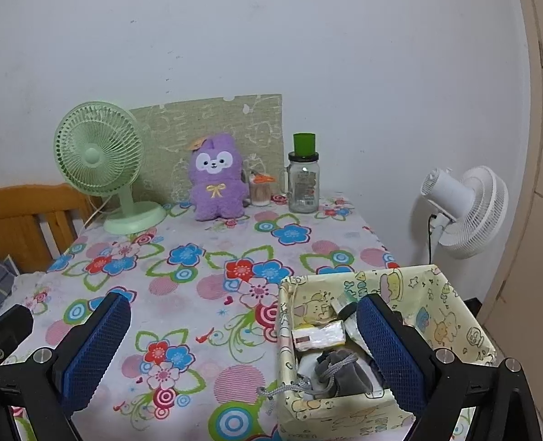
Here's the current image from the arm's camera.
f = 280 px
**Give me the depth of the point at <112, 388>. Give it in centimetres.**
around 25.3 cm

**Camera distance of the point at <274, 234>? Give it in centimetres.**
around 59.1 cm

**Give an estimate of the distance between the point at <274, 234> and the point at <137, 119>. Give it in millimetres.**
around 488 mm

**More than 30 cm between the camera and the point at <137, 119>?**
yep

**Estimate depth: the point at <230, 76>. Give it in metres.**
around 0.658 m

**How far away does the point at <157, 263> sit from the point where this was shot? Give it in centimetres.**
around 50.3 cm

